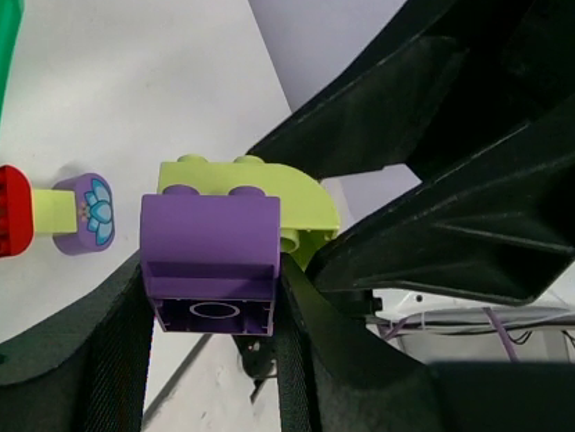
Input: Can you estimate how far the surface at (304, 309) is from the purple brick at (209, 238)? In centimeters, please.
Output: 3.0
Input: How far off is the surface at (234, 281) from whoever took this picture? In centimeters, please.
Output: 12.6
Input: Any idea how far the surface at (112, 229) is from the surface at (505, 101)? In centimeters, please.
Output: 33.1
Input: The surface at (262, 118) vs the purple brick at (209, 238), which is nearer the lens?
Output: purple brick at (209, 238)
